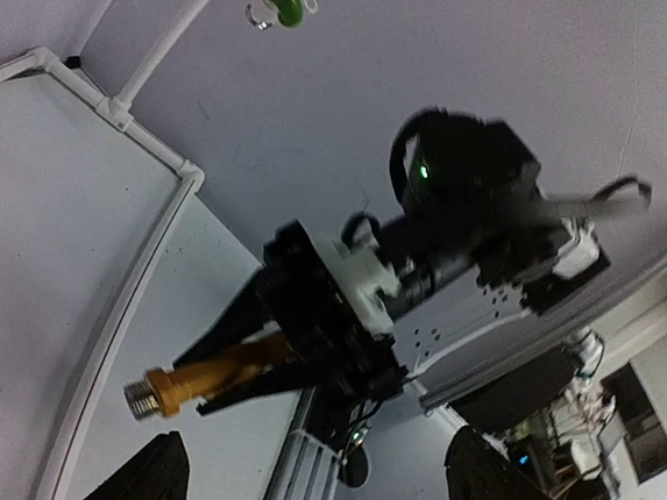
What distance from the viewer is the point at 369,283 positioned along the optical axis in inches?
8.28

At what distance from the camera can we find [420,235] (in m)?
0.23

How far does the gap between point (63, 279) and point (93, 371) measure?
116 millimetres

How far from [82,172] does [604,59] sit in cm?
82.0

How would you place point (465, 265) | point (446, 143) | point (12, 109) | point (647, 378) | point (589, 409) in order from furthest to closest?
point (647, 378) → point (589, 409) → point (12, 109) → point (465, 265) → point (446, 143)

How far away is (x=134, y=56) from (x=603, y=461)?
9.842ft

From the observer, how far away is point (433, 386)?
0.81 meters

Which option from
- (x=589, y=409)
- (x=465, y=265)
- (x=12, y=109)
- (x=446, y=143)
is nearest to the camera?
(x=446, y=143)

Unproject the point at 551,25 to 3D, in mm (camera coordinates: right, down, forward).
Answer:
(339, -347, 483)

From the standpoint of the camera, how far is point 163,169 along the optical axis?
2.091ft

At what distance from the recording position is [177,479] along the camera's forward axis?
8.5 cm

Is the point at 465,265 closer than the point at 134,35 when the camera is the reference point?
Yes

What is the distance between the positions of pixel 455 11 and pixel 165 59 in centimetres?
50.0

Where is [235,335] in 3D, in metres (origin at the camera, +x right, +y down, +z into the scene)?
(-0.052, 0.046, 0.204)

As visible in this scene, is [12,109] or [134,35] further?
[134,35]

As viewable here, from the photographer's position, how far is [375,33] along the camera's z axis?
55.1 cm

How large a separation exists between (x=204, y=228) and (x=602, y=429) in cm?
270.5

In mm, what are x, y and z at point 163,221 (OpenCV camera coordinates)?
(-251, -43, 550)

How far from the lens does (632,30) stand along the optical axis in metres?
0.45

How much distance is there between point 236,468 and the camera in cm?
42.1

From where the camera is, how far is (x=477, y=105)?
22.16 inches

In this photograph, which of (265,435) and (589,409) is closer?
(265,435)

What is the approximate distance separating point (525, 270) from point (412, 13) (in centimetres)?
46.4
